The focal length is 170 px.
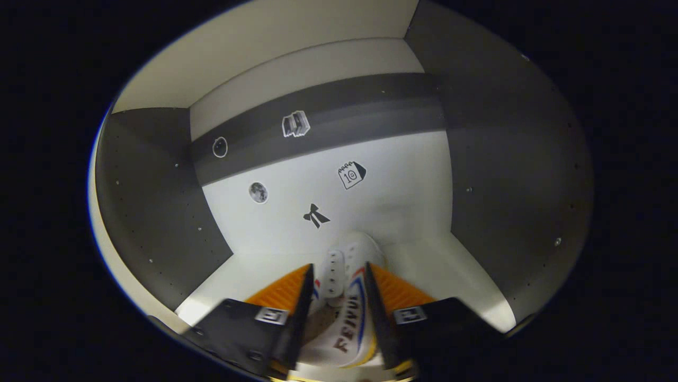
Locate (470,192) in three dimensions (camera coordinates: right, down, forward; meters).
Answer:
(0.181, -0.004, 0.181)

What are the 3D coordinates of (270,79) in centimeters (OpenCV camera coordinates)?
(-11.8, -22.5, 20.6)

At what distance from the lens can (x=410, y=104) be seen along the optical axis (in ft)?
0.66

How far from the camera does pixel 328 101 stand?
214 millimetres

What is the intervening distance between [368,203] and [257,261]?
26.2cm

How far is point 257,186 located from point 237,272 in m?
0.20

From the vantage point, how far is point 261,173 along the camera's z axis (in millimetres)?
261

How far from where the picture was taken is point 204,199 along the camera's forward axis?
11.51 inches

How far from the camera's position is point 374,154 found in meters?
0.23

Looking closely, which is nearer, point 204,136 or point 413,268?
point 413,268

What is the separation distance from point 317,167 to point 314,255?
182 millimetres

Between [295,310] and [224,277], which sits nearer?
[295,310]

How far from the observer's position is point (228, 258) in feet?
1.05

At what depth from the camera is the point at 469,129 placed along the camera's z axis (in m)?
0.15

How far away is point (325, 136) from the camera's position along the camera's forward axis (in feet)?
0.76

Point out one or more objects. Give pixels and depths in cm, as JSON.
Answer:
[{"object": "cabinet shelf", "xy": [466, 281], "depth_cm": 13.9}]

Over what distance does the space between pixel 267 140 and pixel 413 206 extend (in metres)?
0.26

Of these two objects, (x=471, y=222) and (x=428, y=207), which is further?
(x=428, y=207)
